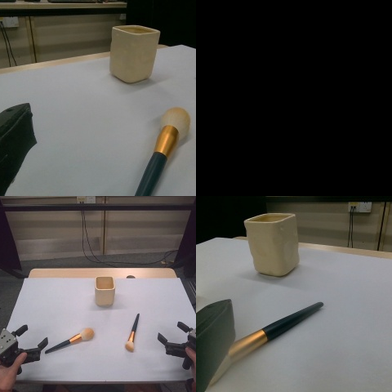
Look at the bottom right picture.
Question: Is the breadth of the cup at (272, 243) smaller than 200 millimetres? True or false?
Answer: true

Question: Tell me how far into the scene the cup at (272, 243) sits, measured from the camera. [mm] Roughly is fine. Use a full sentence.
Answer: The cup at (272, 243) sits 320 millimetres from the camera.

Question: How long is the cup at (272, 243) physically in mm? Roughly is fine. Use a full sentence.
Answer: Physically, the cup at (272, 243) is about 140 millimetres in length.

